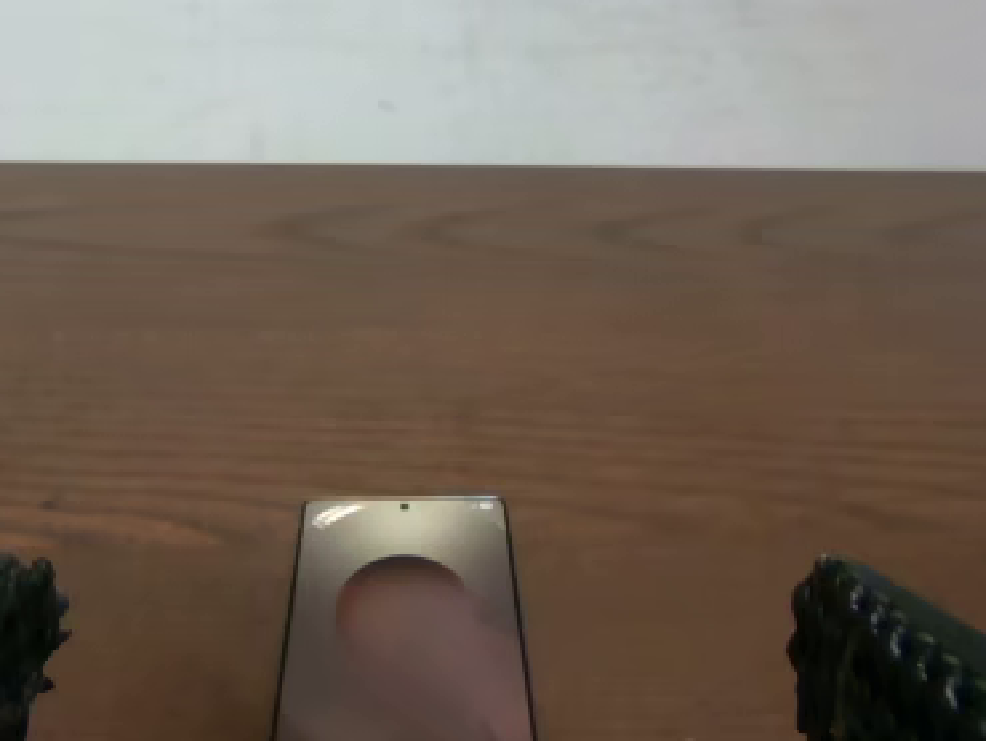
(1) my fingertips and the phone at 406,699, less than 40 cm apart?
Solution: yes
